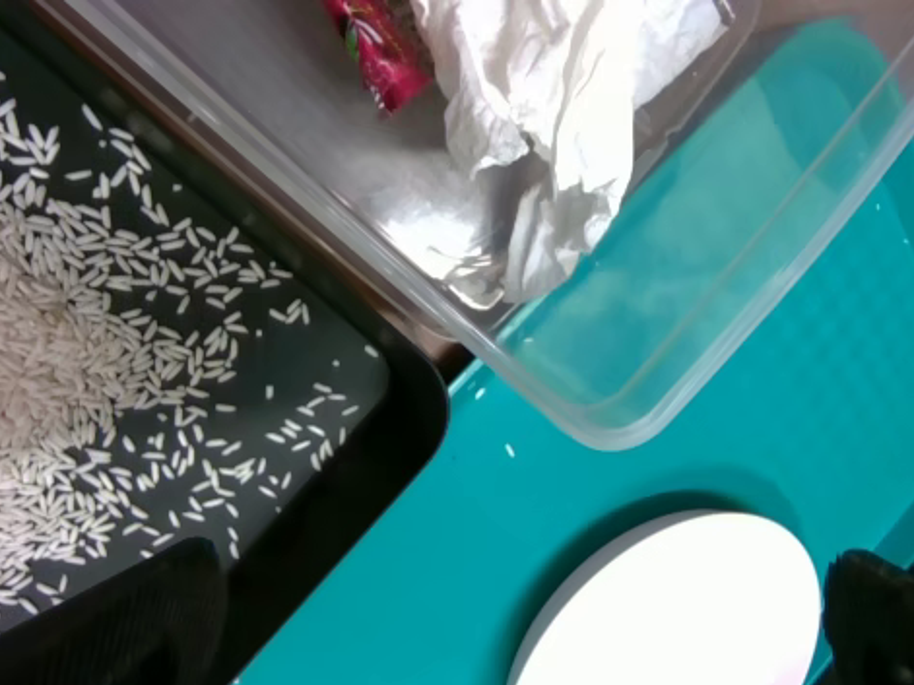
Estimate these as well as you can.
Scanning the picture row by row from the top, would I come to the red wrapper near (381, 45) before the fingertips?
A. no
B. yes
B.

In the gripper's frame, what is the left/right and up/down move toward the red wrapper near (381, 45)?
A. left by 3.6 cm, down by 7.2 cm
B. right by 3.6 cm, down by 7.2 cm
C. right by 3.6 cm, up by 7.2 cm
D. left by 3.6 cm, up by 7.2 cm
D.

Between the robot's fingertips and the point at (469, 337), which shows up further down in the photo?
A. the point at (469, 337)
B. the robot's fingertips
B.

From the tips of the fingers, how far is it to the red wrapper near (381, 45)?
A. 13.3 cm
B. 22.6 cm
A.

